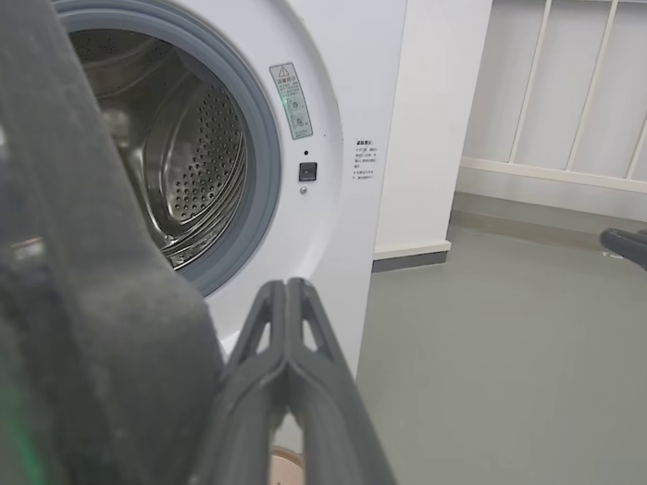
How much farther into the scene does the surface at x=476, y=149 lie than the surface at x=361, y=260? 1.193 meters.
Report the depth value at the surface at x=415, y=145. 1.294 meters.
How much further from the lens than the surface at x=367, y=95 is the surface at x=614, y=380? 0.457 meters.
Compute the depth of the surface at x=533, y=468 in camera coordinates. 0.751 meters.
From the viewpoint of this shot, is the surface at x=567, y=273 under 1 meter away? No.
